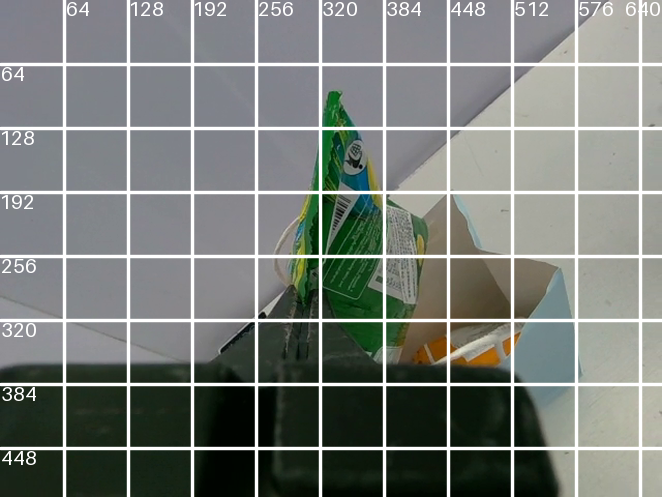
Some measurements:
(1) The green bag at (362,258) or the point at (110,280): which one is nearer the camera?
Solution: green bag at (362,258)
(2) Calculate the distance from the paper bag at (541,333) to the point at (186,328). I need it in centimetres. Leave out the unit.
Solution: 55.8
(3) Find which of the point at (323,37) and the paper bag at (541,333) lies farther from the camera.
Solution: point at (323,37)
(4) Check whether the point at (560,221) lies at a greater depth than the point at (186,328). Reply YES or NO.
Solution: NO
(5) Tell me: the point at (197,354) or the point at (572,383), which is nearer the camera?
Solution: point at (572,383)
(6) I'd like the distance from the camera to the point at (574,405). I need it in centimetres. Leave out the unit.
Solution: 42.6
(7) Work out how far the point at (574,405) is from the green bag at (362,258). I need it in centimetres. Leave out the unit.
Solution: 41.0
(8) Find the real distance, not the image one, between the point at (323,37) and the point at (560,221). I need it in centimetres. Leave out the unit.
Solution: 38.5
